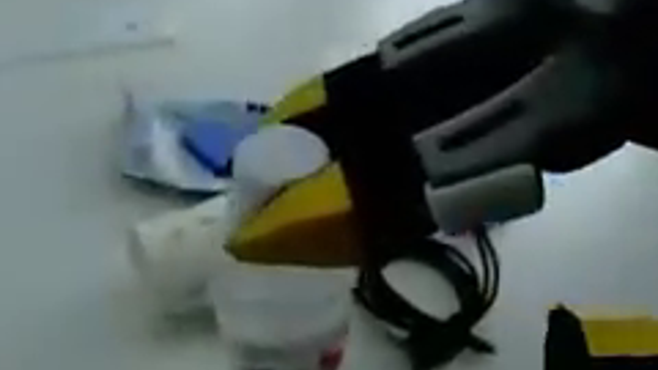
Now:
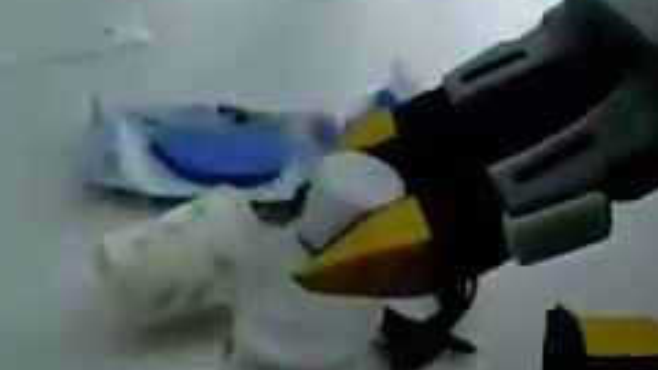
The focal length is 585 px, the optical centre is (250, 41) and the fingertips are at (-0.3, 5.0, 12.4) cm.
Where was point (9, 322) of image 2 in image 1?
[37, 311]
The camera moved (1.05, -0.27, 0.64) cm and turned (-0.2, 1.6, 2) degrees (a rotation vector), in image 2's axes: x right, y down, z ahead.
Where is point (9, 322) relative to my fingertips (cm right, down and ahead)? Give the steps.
In image 1: (37, 311)
Lens distortion: too large to triangulate
Depth by eye ≈ 29.5 cm
Right of the camera ≈ -14.2 cm
Down from the camera ≈ 16.6 cm
From the fingertips = (right, down, depth) - fingertips = (-14.2, 16.6, 29.5) - (-0.3, 5.0, 12.4) = (-13.9, 11.6, 17.1) cm
Would closing now pinch that exact spot? no
